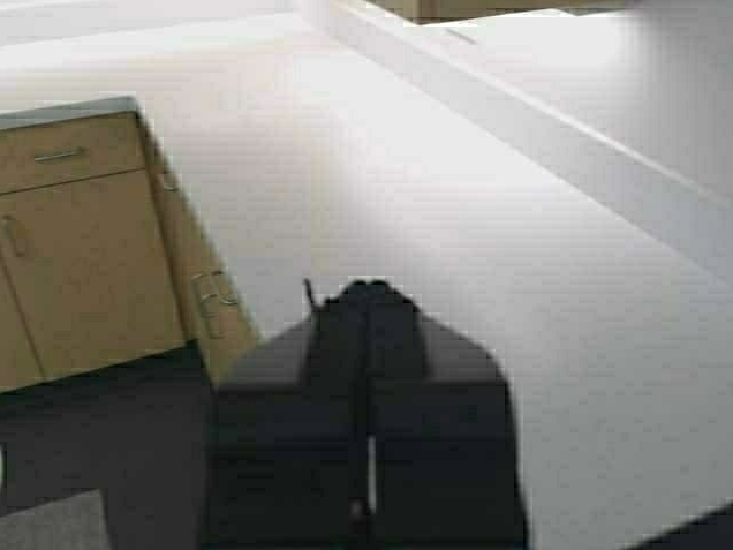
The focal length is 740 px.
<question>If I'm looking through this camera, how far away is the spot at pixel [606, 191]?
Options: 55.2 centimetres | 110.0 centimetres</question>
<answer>110.0 centimetres</answer>
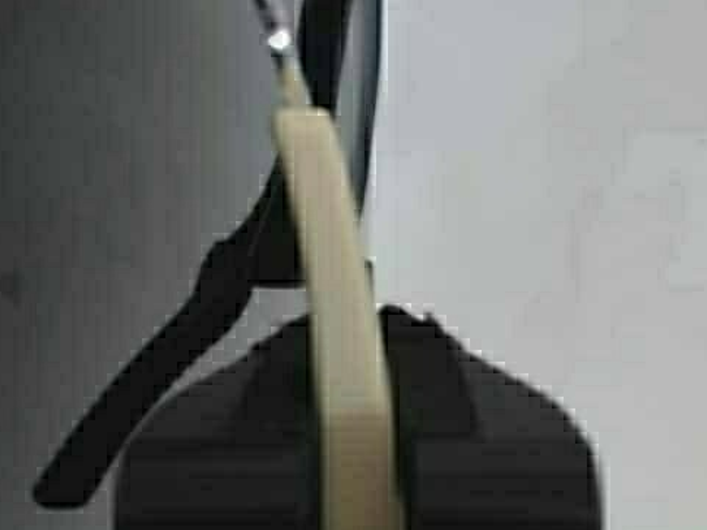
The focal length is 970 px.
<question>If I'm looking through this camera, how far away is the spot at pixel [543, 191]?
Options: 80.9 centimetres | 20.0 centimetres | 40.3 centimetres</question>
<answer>80.9 centimetres</answer>
